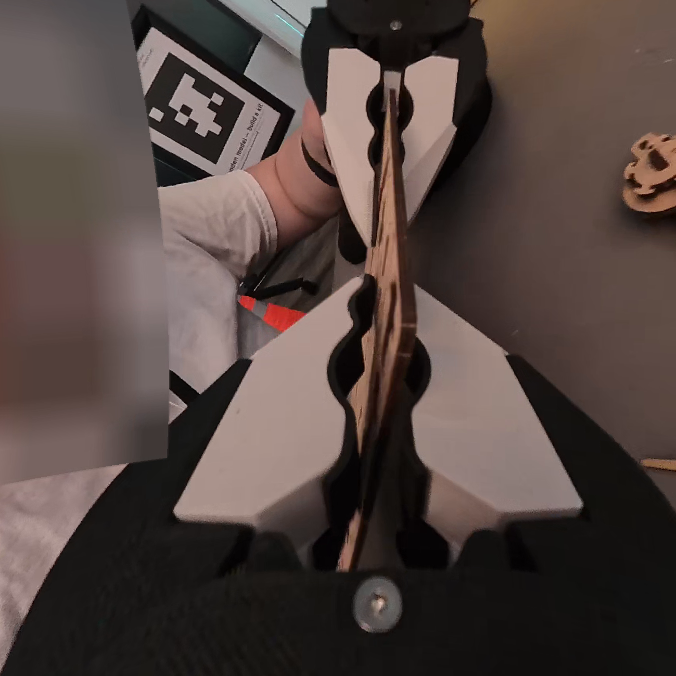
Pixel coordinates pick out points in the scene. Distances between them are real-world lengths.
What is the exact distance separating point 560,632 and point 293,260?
3241 millimetres

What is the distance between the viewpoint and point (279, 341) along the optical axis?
103mm

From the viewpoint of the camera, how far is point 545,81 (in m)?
0.230

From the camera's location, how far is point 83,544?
0.067 m

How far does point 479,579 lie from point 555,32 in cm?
31.5

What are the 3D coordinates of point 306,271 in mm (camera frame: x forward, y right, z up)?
(2904, -194, 475)

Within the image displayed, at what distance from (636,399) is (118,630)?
0.144m

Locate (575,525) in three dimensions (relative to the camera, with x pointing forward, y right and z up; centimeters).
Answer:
(6.1, 3.6, -2.8)

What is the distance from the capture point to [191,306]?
0.371 m

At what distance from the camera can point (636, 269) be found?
0.142 meters

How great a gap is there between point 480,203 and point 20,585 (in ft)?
1.120

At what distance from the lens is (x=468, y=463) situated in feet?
0.232

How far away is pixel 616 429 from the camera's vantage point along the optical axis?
0.429ft

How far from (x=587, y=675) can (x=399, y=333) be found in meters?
0.055

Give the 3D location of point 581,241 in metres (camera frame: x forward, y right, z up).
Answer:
(0.169, 0.106, 0.043)

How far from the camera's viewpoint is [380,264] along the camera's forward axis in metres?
0.134

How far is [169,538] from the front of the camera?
6.6 centimetres
